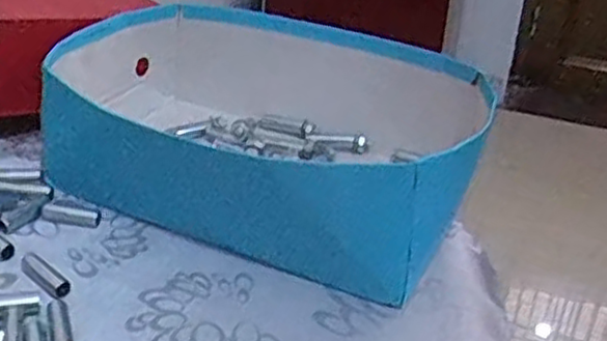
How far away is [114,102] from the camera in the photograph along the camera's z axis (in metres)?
0.657

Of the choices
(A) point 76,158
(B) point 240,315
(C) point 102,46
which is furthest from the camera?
(C) point 102,46

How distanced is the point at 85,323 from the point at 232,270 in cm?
10.0

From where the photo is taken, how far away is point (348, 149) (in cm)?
62.3

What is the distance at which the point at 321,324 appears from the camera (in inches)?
17.55

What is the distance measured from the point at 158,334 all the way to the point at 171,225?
101 mm

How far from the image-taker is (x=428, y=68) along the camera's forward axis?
597 mm

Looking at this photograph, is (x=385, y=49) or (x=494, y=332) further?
(x=385, y=49)

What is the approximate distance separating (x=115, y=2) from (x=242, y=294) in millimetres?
352

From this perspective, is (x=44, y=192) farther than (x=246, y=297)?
Yes

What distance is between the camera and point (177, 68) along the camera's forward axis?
26.50 inches

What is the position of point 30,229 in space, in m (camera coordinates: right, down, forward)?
(-0.184, 0.040, 0.499)

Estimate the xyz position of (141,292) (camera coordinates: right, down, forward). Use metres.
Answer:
(-0.099, 0.075, 0.456)

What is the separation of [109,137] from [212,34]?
206 millimetres

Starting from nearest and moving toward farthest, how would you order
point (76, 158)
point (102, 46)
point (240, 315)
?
point (240, 315) < point (76, 158) < point (102, 46)

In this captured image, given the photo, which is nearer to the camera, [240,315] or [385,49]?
[240,315]

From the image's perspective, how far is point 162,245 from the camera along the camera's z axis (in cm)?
49.8

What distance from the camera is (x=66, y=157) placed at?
1.700 ft

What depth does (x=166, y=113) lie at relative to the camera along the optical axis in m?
0.689

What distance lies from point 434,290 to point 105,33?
12.63 inches

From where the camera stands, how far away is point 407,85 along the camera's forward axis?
2.016 ft

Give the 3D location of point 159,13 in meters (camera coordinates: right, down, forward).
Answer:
(-0.122, -0.132, 0.621)

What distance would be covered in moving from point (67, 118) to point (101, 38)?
11.5cm
